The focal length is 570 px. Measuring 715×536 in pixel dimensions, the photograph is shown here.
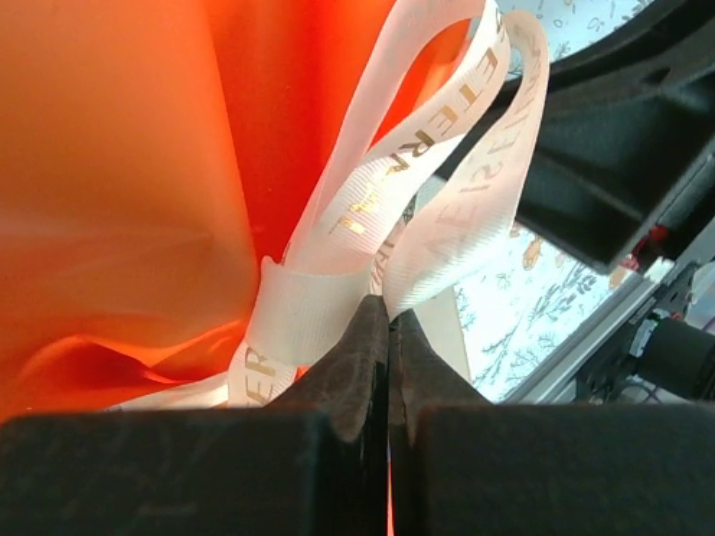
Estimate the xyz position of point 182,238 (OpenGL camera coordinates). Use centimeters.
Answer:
(-5.2, 0.9, -16.9)

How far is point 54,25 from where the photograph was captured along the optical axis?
134mm

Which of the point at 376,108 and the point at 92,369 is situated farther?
the point at 92,369

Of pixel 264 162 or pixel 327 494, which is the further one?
pixel 264 162

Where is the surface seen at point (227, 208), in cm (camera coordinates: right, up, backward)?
(-4.0, 1.8, -17.3)

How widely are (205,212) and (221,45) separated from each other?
5.0 cm

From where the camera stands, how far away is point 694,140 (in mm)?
161

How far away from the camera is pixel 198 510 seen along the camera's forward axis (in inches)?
1.23

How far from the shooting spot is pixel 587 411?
33 millimetres

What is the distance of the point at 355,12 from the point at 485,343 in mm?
233

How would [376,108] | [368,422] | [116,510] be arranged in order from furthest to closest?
[376,108] → [368,422] → [116,510]

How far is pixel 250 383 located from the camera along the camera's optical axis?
0.159m

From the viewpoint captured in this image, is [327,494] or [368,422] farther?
[368,422]

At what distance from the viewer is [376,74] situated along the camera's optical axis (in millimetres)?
141

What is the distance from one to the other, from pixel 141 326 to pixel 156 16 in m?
0.086

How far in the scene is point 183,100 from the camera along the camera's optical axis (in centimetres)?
15.6

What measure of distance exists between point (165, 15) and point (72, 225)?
0.200 ft

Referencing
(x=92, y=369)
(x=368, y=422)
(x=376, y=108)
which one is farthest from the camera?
(x=92, y=369)

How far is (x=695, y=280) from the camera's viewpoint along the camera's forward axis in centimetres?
58.4

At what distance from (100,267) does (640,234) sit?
0.538ft

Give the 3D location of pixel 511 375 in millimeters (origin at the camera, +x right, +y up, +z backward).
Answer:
(103, -72, -378)

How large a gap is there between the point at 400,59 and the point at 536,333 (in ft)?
0.936

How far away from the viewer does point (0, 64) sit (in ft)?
0.432
